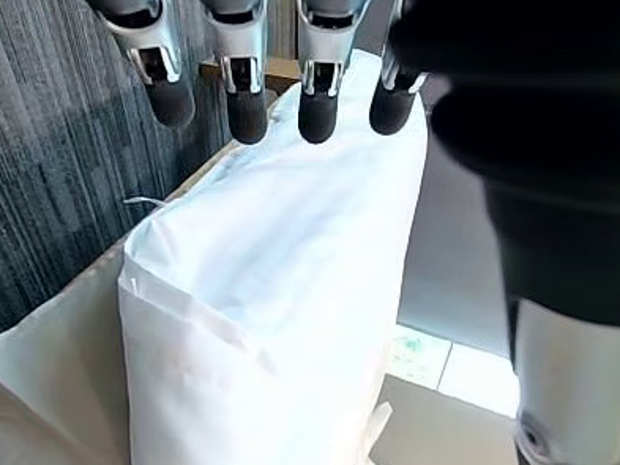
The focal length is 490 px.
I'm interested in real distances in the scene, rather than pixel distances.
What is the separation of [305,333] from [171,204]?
0.234 m

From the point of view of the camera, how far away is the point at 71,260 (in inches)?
35.82

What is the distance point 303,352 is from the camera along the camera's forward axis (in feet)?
1.591

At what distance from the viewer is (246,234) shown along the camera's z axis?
2.018 ft

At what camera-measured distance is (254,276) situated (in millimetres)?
547

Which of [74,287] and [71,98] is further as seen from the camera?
[71,98]

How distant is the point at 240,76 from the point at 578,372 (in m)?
0.132

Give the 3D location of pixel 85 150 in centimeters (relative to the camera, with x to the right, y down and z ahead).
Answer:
(-38.4, -14.0, 85.6)

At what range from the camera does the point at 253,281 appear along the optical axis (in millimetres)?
541

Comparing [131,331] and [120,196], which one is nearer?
[131,331]

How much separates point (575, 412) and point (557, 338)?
0.014m

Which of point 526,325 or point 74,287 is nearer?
point 526,325

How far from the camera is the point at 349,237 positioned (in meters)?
0.674

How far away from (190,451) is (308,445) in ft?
0.368

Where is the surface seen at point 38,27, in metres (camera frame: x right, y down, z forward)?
(-0.382, -0.289, 0.708)

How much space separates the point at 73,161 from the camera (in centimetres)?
84.2

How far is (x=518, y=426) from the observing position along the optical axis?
0.280 ft
